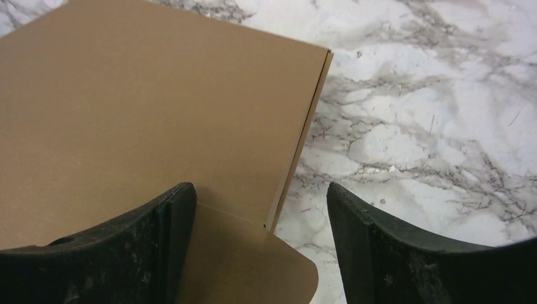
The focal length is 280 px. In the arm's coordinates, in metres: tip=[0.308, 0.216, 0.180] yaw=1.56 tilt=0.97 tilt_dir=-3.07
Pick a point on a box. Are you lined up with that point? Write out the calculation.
Box: at (159, 97)
Spot straight below the gripper: (265, 187)
Gap right in the picture ≈ -0.081 m
Gap up in the picture ≈ 0.065 m
Picture right, in the arm's axes = (cos(yaw), sin(yaw)) = (cos(1.56), sin(1.56)) = (0.011, 1.000)
Picture up, in the arm's axes = (-sin(yaw), cos(yaw)) = (-1.000, 0.011)
Move = gap right × picture right + gap up × picture up = -0.081 × (0.011, 1.000) + 0.065 × (-1.000, 0.011) = (-0.066, -0.080) m
Goal = tip + move = (0.308, 0.216) + (-0.066, -0.080) = (0.242, 0.136) m
Distance to move = √((-0.066)² + (-0.080)²) = 0.104 m
Lined up (within 0.02 m)? 0.104 ≥ 0.02, so no
